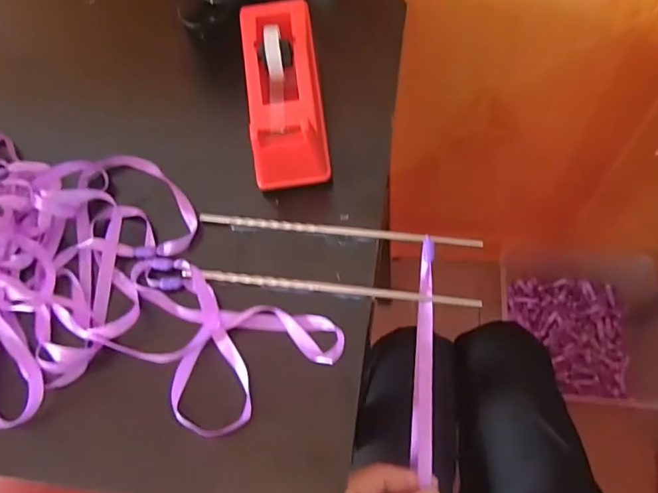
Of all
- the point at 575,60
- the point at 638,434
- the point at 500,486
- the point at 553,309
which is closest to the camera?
the point at 500,486

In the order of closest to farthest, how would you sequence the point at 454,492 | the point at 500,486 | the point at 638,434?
the point at 500,486, the point at 454,492, the point at 638,434

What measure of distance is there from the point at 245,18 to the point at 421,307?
0.925 ft

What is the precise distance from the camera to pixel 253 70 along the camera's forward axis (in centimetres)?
40.3

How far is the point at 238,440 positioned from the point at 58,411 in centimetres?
13.4

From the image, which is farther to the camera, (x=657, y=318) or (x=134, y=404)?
(x=657, y=318)

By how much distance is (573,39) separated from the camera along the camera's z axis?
0.593m

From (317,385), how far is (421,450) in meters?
0.097

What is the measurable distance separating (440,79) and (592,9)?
0.201 m

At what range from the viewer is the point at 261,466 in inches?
12.81

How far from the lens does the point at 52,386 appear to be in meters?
0.363

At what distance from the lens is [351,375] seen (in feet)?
1.137

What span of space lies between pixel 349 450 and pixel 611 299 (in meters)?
0.980

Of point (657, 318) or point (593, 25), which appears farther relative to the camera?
point (657, 318)

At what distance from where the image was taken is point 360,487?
1.185ft

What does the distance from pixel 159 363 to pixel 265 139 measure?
0.174 meters

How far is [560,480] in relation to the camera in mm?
484

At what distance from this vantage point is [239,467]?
328 mm

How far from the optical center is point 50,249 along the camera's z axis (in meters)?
0.414

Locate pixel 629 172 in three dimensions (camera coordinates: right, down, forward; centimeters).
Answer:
(51.1, -12.7, 82.3)

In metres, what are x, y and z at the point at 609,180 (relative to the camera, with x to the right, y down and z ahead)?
(0.497, -0.117, 0.859)

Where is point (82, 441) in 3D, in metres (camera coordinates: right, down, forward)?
(-0.168, 0.133, 0.355)

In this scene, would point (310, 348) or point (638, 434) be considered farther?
point (638, 434)
